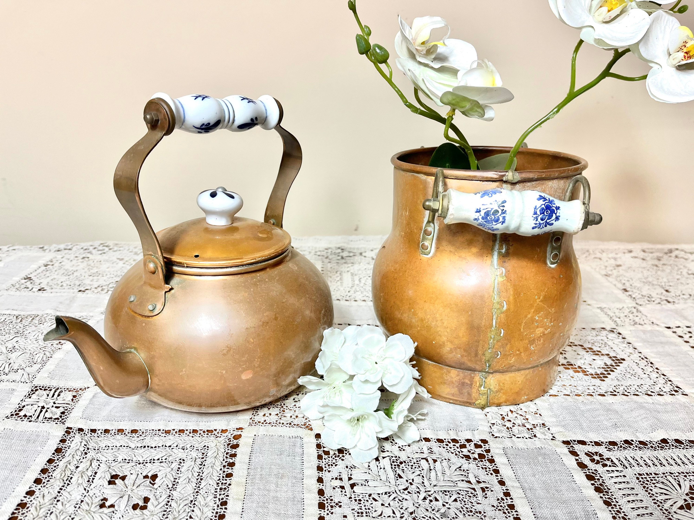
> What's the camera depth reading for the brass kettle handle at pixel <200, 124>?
19.9 inches
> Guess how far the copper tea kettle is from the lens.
20.1 inches
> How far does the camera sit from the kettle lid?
20.9 inches
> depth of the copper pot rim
19.7 inches
